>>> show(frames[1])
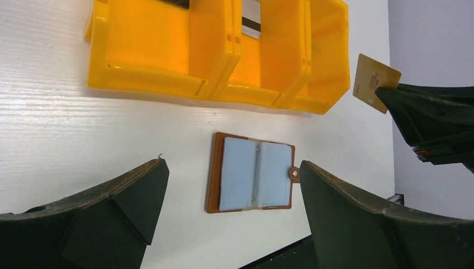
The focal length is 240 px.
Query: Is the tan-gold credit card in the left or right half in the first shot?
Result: Right
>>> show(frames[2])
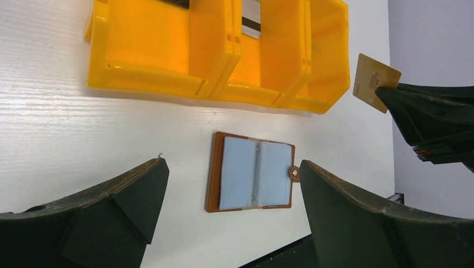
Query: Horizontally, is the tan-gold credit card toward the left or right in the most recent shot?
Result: Right
